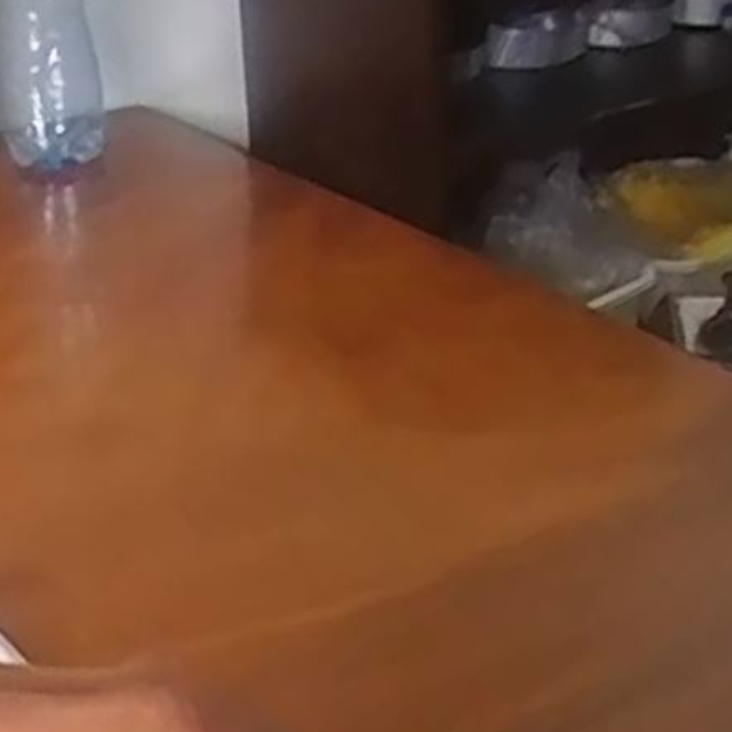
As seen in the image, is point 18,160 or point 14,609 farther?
point 18,160

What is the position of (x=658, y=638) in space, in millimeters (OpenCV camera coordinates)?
(104, 96, 433)

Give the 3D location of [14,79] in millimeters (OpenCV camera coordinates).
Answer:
(-269, -218, 891)

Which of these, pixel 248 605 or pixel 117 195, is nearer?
pixel 248 605

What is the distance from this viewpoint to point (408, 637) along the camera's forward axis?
435mm

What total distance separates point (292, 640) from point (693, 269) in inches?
35.13

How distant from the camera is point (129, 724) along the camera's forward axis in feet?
0.708

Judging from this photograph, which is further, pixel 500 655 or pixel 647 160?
pixel 647 160

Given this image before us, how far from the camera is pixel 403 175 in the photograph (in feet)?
2.995

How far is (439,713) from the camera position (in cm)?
40.8

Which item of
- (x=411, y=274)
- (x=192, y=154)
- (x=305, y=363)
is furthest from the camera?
(x=192, y=154)

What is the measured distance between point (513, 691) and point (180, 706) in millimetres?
215

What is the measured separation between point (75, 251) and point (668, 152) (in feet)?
2.623

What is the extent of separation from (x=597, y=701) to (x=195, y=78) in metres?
0.810

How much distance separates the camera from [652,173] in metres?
1.451

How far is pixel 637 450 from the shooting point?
53.7 cm

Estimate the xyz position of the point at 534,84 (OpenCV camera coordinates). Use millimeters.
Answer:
(200, -332, 1383)

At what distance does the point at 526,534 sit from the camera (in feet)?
1.593

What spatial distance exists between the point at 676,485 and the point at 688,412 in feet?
0.208

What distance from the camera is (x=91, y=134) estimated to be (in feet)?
2.991

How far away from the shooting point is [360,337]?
2.128ft

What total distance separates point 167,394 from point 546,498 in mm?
202

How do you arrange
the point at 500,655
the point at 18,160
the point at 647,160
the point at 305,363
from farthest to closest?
the point at 647,160 > the point at 18,160 > the point at 305,363 > the point at 500,655
